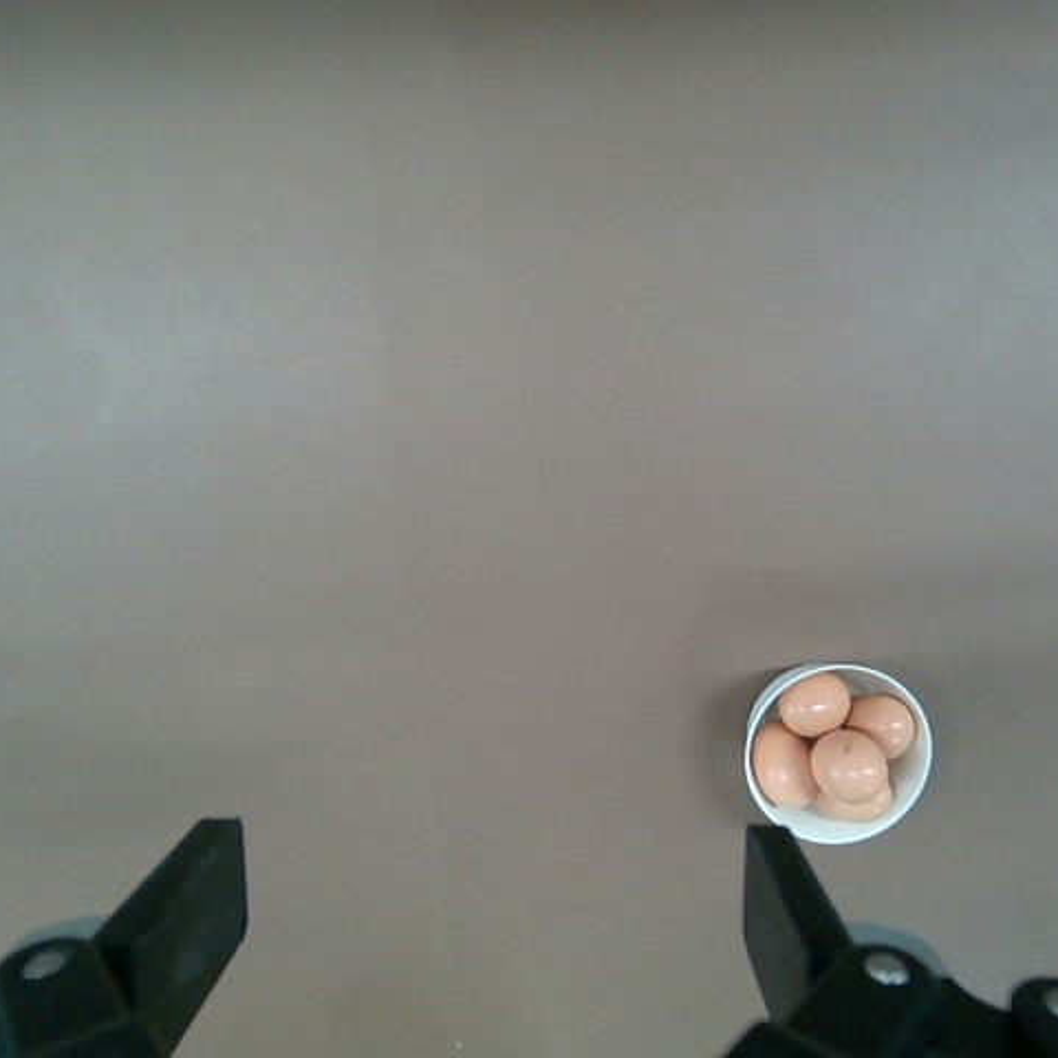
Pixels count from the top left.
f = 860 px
Find the true width of the brown egg located at 814,706. Give it in cm.

It's about 4.5 cm across.

please estimate depth for the brown egg located at 814,706
Give it in cm.

Looks like 52.9 cm.

I'm wondering how far the bowl located at 902,776 is from the brown egg located at 814,706. Give it in cm.

I get 7.8 cm.

